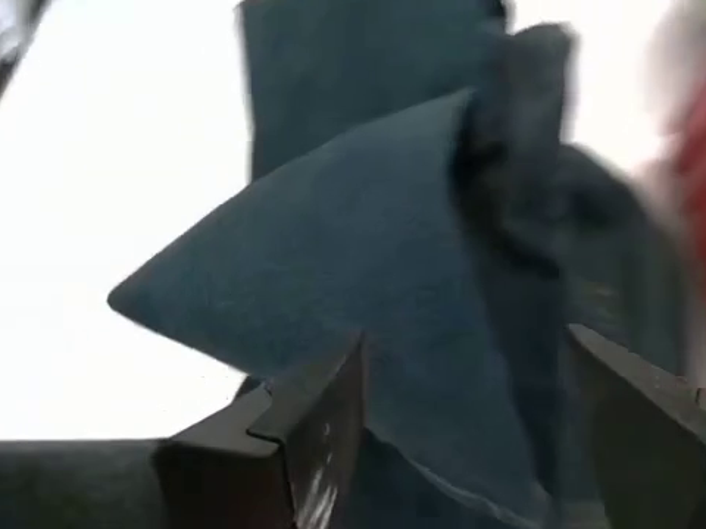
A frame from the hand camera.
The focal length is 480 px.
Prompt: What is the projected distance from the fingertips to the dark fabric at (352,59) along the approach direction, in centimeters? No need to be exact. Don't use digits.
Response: Twenty-six centimetres.

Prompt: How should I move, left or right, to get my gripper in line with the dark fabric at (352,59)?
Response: Left.

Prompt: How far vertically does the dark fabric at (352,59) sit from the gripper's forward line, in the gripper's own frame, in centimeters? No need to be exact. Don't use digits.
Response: Eight centimetres up.

